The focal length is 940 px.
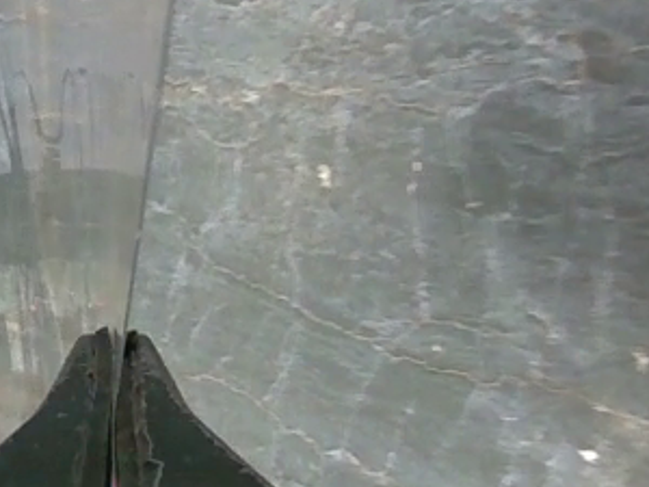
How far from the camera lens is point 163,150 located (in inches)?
8.83

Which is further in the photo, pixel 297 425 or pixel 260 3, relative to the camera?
pixel 297 425

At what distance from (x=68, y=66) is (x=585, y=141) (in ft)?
0.402

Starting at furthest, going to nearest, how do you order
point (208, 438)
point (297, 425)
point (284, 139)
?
1. point (297, 425)
2. point (284, 139)
3. point (208, 438)

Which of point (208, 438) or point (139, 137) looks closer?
point (208, 438)

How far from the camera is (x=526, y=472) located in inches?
8.46

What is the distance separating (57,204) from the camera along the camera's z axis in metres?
0.243

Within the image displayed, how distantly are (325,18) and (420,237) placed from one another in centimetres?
5.0

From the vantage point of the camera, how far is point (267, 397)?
0.234 m

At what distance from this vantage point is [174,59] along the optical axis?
0.709 ft

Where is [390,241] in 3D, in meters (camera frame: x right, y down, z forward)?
(0.013, 0.000, 0.210)

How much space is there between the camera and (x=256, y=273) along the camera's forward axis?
0.225m

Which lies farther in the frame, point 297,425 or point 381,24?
point 297,425

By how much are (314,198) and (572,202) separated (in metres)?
0.053

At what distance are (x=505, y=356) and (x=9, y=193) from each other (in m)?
0.134

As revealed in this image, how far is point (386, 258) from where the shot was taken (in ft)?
0.697

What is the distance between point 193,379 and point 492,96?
0.339ft

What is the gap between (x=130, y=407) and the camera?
0.347 ft

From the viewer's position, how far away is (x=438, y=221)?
0.206 metres

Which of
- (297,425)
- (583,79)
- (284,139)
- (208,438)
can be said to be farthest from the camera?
(297,425)

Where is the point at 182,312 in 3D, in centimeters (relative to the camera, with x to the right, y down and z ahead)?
(-3.6, 1.8, 23.7)

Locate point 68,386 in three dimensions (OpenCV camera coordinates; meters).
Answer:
(-0.032, 0.018, 0.112)
